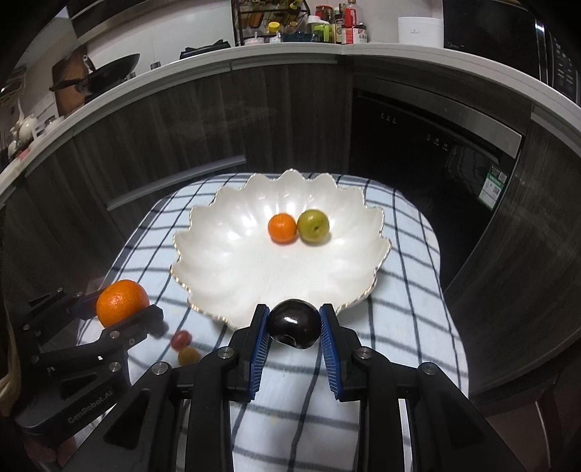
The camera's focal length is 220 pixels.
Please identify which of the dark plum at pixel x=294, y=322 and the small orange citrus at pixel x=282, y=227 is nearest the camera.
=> the dark plum
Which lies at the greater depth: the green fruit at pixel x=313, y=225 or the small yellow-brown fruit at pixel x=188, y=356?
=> the green fruit
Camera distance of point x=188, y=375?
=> approximately 6.5 cm
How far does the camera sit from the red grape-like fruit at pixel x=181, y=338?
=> approximately 23.3 cm
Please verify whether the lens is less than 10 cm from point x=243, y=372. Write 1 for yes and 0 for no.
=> 1
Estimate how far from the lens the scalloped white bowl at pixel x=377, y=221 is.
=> approximately 27.8 cm
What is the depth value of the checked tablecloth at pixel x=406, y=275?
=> approximately 28.5 cm
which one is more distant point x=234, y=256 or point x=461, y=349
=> point x=234, y=256
